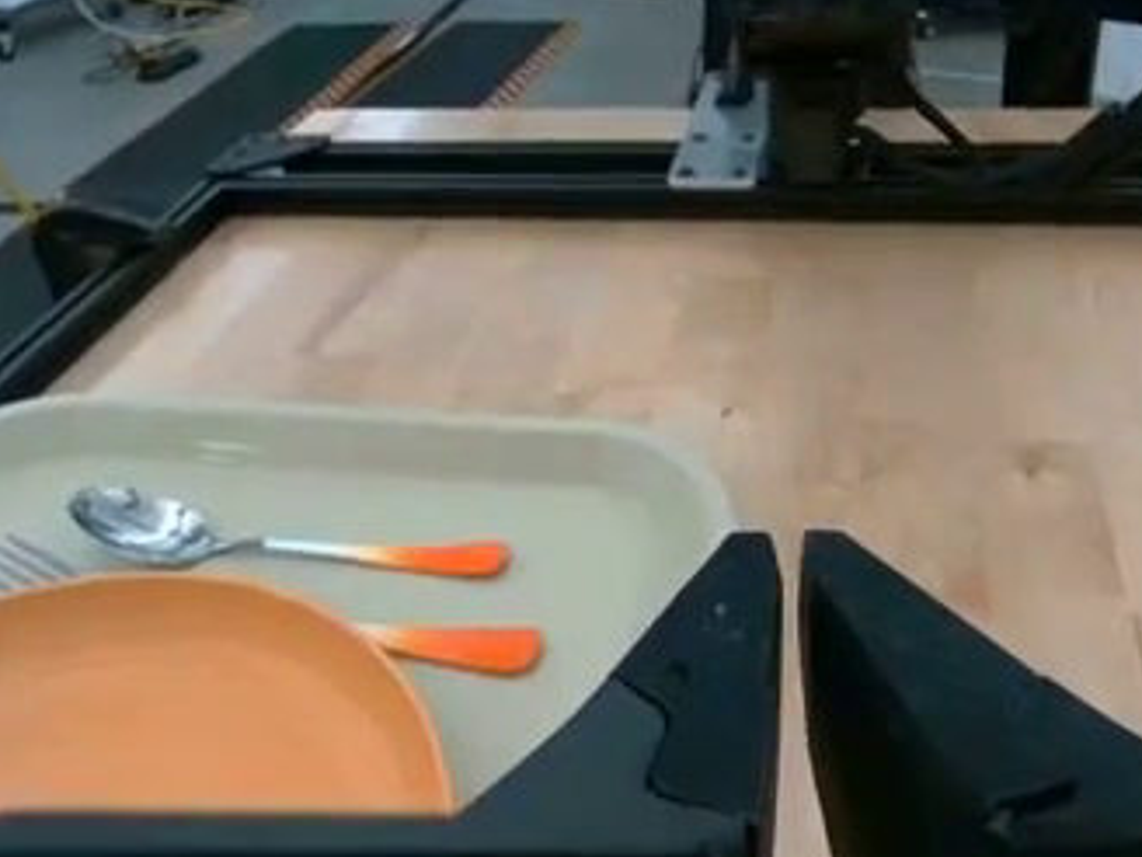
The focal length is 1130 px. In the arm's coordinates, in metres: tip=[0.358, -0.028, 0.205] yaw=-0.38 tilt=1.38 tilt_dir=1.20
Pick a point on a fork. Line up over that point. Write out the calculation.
Fork: pixel (482, 649)
Spot straight below the gripper: below the image
Error right in the image ≈ -0.085 m
Error up in the image ≈ 0.203 m
Image right, in the arm's axes = (cos(yaw), sin(yaw)) = (cos(-0.38), sin(-0.38)) = (0.929, -0.371)
Image up, in the arm's axes = (-sin(yaw), cos(yaw)) = (0.371, 0.929)
Move = error right * image right + error up * image up = -0.085 * (0.929, -0.371) + 0.203 * (0.371, 0.929) = (-0.004, 0.220) m
Target = tip + move = (0.358, -0.028) + (-0.004, 0.220) = (0.354, 0.192) m
Distance to move = sqrt((-0.004)^2 + 0.220^2) = 0.220 m
Lined up before the move (within 0.02 m)? 0.220 >= 0.02, so no
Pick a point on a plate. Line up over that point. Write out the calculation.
Plate: pixel (120, 691)
Spot straight below the gripper: below the image
Error right in the image ≈ -0.200 m
Error up in the image ≈ 0.181 m
Image right, in the arm's axes = (cos(yaw), sin(yaw)) = (cos(-0.38), sin(-0.38)) = (0.929, -0.371)
Image up, in the arm's axes = (-sin(yaw), cos(yaw)) = (0.371, 0.929)
Move = error right * image right + error up * image up = -0.200 * (0.929, -0.371) + 0.181 * (0.371, 0.929) = (-0.119, 0.242) m
Target = tip + move = (0.358, -0.028) + (-0.119, 0.242) = (0.239, 0.214) m
Distance to move = sqrt((-0.119)^2 + 0.242^2) = 0.270 m
Lined up before the move (within 0.02 m)? 0.270 >= 0.02, so no
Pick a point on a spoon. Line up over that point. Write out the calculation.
Spoon: pixel (151, 531)
Spot straight below the gripper: below the image
Error right in the image ≈ -0.223 m
Error up in the image ≈ 0.263 m
Image right, in the arm's axes = (cos(yaw), sin(yaw)) = (cos(-0.38), sin(-0.38)) = (0.929, -0.371)
Image up, in the arm's axes = (-sin(yaw), cos(yaw)) = (0.371, 0.929)
Move = error right * image right + error up * image up = -0.223 * (0.929, -0.371) + 0.263 * (0.371, 0.929) = (-0.110, 0.327) m
Target = tip + move = (0.358, -0.028) + (-0.110, 0.327) = (0.248, 0.299) m
Distance to move = sqrt((-0.110)^2 + 0.327^2) = 0.345 m
Lined up before the move (within 0.02 m)? 0.345 >= 0.02, so no
